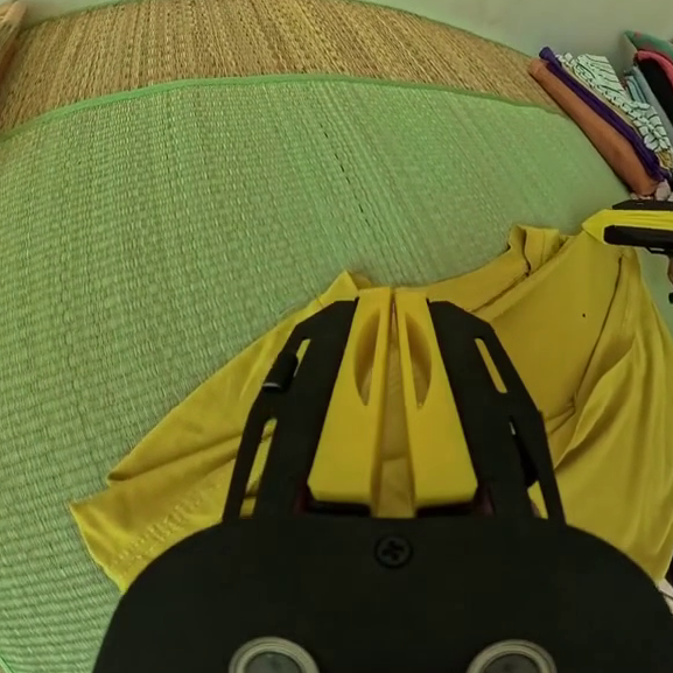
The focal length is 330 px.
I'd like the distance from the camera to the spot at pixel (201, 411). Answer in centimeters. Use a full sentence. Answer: The z-distance from the camera to the spot at pixel (201, 411) is 22.1 centimeters.
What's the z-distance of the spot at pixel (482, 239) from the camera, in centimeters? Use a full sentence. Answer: Looking through the camera, the spot at pixel (482, 239) is about 34.7 centimeters away.
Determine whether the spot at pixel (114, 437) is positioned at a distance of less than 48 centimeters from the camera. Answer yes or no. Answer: yes
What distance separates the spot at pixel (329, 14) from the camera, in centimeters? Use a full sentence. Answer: Measured from the camera, the spot at pixel (329, 14) is 41.6 centimeters away.
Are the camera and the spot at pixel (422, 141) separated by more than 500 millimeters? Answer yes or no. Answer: no
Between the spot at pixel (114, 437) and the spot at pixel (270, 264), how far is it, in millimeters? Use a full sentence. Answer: In the real scene, the spot at pixel (270, 264) and the spot at pixel (114, 437) are separated by 181 millimeters, point to point.
